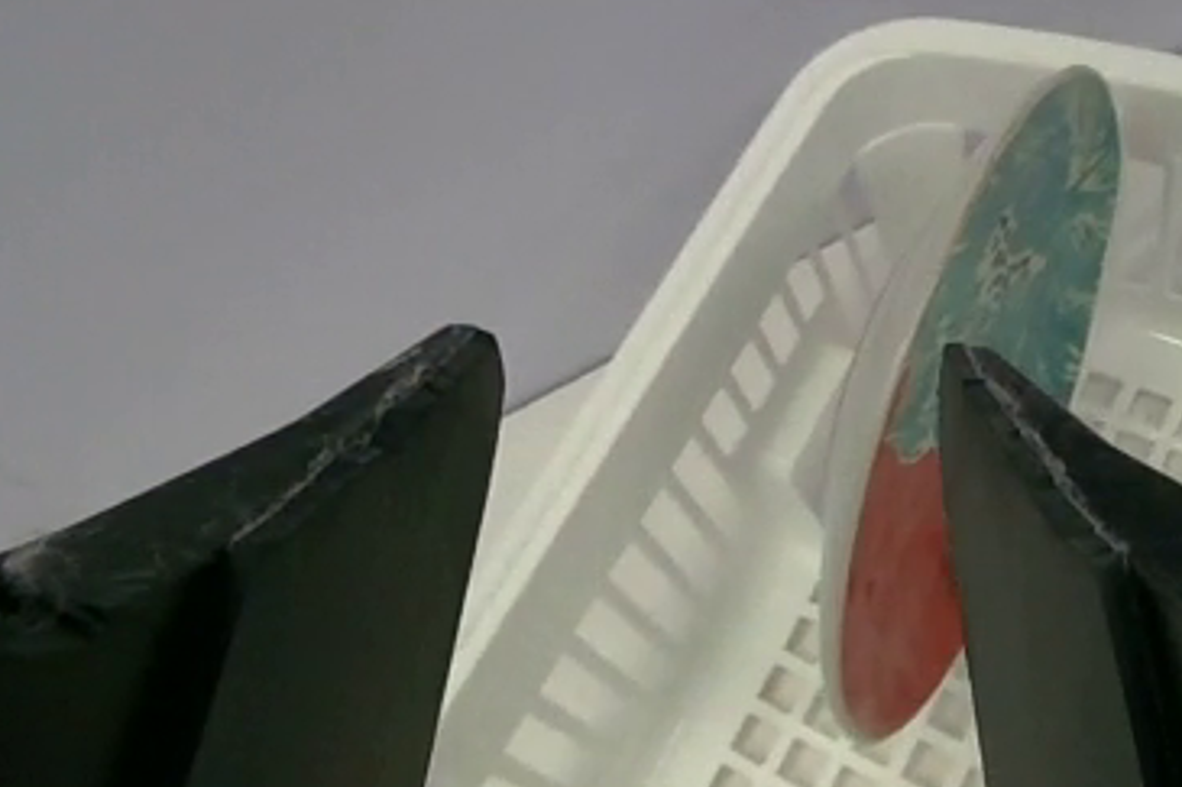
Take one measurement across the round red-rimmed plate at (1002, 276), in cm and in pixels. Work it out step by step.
Actual span ~ 19.2 cm
Opposite edges: (826, 684), (1093, 76)
Apparent span = sqrt((1093 - 826)**2 + (684 - 76)**2) = 664 px
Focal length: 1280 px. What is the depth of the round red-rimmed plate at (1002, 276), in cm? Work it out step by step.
Depth = focal length * actual span / apparent span = 1280 * 19.2 / 664 = 37.0 cm
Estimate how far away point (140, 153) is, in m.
0.392
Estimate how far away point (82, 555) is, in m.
0.082
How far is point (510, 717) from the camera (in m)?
0.379
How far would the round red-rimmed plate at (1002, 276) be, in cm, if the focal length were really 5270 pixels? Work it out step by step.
Depth = focal length * actual span / apparent span = 5270 * 19.2 / 664 = 152.4 cm
